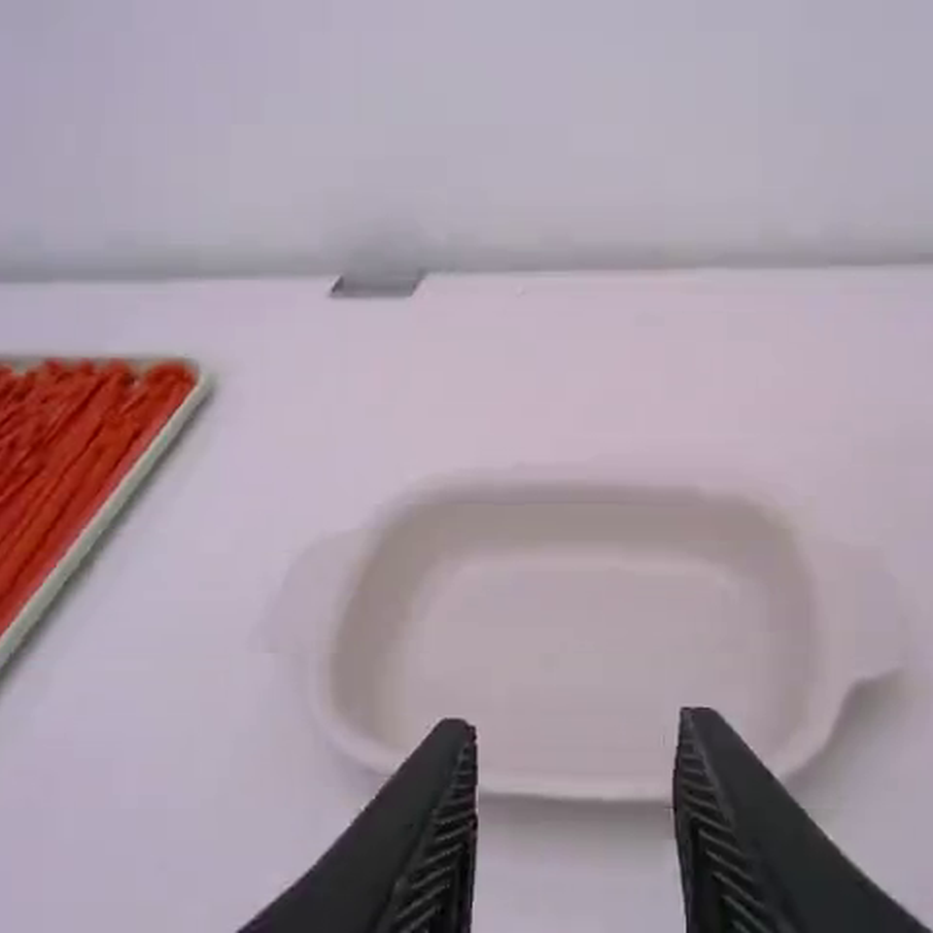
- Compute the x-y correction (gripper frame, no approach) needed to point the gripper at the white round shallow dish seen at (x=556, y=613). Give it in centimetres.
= 0.9 to the left, then 12.7 down
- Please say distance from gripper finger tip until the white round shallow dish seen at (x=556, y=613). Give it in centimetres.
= 24.0
